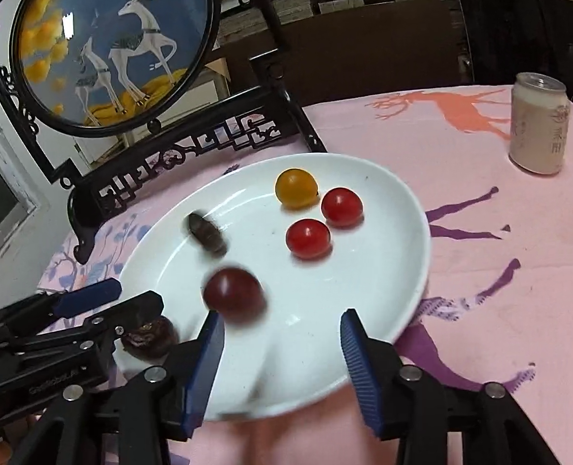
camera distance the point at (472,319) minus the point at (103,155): -1068 millimeters.
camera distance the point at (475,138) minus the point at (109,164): -93 millimeters.
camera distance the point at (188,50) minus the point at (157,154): -81 millimeters.
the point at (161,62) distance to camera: 308 millimeters.
